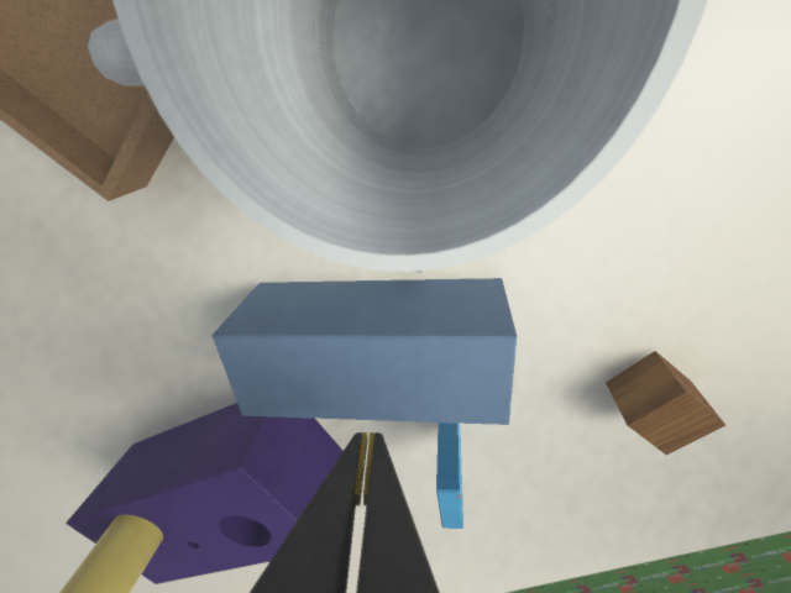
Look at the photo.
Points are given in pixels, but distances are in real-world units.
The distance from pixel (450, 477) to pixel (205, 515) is 127 mm.
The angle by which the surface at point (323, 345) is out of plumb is 89°.
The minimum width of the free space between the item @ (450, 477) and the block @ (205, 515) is 66 mm.
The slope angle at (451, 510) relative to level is 0°.
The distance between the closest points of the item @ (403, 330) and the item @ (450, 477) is 26 mm.
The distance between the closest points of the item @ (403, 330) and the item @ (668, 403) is 55 mm.
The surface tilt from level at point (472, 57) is 0°.
